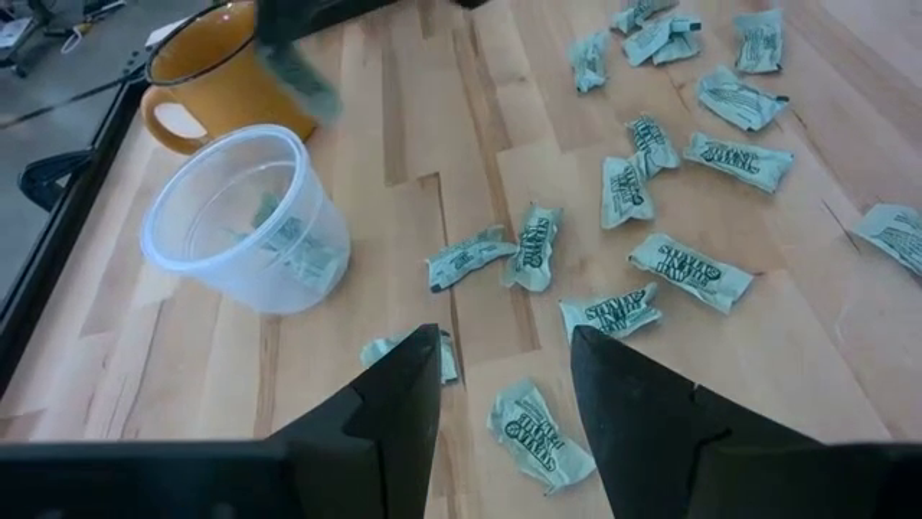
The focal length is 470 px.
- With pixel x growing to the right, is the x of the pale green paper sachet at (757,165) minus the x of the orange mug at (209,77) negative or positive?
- positive
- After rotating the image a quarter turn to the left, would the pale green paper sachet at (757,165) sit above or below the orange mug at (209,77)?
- above
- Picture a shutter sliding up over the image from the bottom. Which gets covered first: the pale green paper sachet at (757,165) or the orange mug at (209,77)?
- the pale green paper sachet
